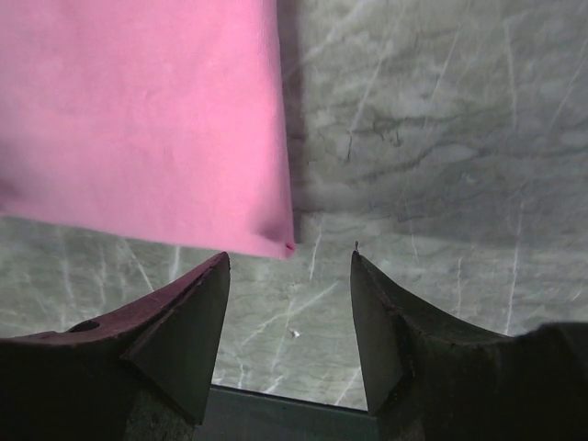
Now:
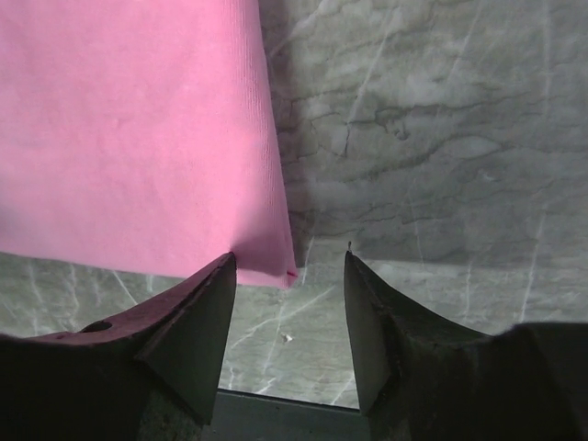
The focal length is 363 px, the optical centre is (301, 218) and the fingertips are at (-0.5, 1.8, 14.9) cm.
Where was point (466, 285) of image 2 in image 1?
[457, 280]
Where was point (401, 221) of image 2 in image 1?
[397, 220]
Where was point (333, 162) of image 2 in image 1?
[337, 165]
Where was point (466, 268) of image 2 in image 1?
[456, 264]
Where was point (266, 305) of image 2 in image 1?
[277, 300]
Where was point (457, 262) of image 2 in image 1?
[447, 258]
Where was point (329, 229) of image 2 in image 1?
[334, 226]
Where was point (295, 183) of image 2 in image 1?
[305, 184]
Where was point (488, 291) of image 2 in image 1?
[477, 287]
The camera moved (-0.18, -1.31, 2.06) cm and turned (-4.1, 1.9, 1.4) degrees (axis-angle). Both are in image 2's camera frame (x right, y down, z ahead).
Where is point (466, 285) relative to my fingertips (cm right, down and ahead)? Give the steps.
Same point in image 1: (457, 280)
Lens distortion: small
Without the rotation = (457, 280) rotated by (4.1, -1.9, -1.4) degrees = (443, 249)
Parallax in y = 249 - 285 = -36 px
Pixels from centre = 249 - 218 = 31 px
Depth = (focal length * move down - pixels from centre * move ahead) / parallax = (363 * (-1.31) - 31 * 2.06) / (-36) = (-475.53 - 63.86) / (-36) = -539.39 / (-36) = 15.0 cm
Right of the camera = (x - centre x) * depth / focal length = (466 - 301) * 15.0 / 363 = 6.8 cm
Down from the camera = (y - centre y) * depth / focal length = (285 - 218) * 15.0 / 363 = 2.8 cm
Offset = (right, down, depth) - fingertips = (6.8, 2.8, 15.0) - (-0.5, 1.8, 14.9) = (7.3, 1.0, 0.1) cm
Between the fingers? no
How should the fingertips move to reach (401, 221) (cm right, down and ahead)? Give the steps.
Same point in image 1: (397, 220)
Lens distortion: small
Without the rotation = (397, 220) rotated by (4.1, -1.9, -1.4) degrees = (384, 192)
Parallax in y = 192 - 221 = -29 px
Pixels from centre = 192 - 218 = -26 px
Depth = (focal length * move down - pixels from centre * move ahead) / parallax = (363 * (-1.31) - (-26) * 2.06) / (-29) = (-475.53 - (-53.56)) / (-29) = -421.97 / (-29) = 14.6 cm
Right of the camera = (x - centre x) * depth / focal length = (401 - 301) * 14.6 / 363 = 4.0 cm
Down from the camera = (y - centre y) * depth / focal length = (221 - 218) * 14.6 / 363 = 0.1 cm
Offset = (right, down, depth) - fingertips = (4.0, 0.1, 14.6) - (-0.5, 1.8, 14.9) = (4.5, -1.7, -0.3) cm
Between the fingers? maybe
